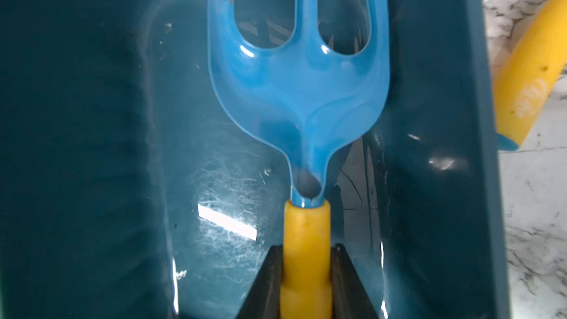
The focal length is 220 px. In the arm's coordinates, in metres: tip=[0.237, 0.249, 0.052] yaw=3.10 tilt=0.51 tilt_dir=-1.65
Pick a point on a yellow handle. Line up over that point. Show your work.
Yellow handle: at (306, 306)
Where the gripper would land: (306, 260)
Gap right in the image ≈ 0.000 m
Gap up in the image ≈ -0.002 m
Image right, in the arm's axes = (cos(yaw), sin(yaw)) = (cos(3.10), sin(3.10)) = (-0.999, 0.042)
Image up, in the arm's axes = (-sin(yaw), cos(yaw)) = (-0.042, -0.999)
Move = gap right × image right + gap up × image up = 0.000 × (-0.999, 0.042) + (-0.002) × (-0.042, -0.999) = (0.000, 0.002) m
Target = tip + move = (0.237, 0.249) + (0.000, 0.002) = (0.237, 0.251) m
Distance to move = √(0.000² + 0.002²) = 0.002 m
Lined up to begin with (within 0.02 m)? 0.002 < 0.02, so yes
